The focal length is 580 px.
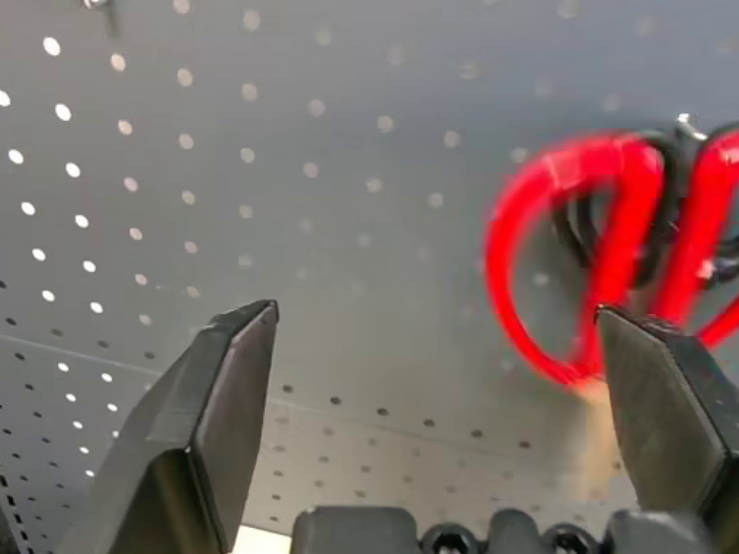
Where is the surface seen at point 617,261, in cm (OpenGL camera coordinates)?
(7.7, 0.5, -17.5)

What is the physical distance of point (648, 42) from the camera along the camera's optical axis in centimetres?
17.3

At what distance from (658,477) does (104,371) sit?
28.4 cm

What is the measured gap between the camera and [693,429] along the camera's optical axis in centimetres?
8.1

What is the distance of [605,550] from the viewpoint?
60 millimetres

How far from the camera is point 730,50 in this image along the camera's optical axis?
170mm

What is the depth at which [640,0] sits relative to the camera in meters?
0.167

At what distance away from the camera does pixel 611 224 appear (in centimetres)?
17.1

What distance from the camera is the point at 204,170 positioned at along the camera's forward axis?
0.745 ft

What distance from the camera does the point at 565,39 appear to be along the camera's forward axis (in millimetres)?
177

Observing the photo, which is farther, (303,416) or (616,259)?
(303,416)

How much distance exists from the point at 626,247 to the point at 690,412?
0.324 feet

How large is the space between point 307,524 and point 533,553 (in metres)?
0.024

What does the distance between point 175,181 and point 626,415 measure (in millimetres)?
189

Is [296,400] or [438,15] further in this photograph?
[296,400]

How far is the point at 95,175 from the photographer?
238 millimetres

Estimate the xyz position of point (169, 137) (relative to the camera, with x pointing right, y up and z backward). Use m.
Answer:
(-0.075, 0.053, -0.222)

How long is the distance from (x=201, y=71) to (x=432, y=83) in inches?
3.19

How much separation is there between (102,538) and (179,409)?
2.5cm

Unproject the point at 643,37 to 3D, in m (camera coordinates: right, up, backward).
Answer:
(0.084, 0.073, -0.172)

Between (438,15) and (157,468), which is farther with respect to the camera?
(438,15)

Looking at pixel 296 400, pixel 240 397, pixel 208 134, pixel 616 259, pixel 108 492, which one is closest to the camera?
pixel 108 492

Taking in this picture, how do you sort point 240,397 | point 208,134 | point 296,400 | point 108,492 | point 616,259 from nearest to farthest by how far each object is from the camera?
point 108,492, point 240,397, point 616,259, point 208,134, point 296,400
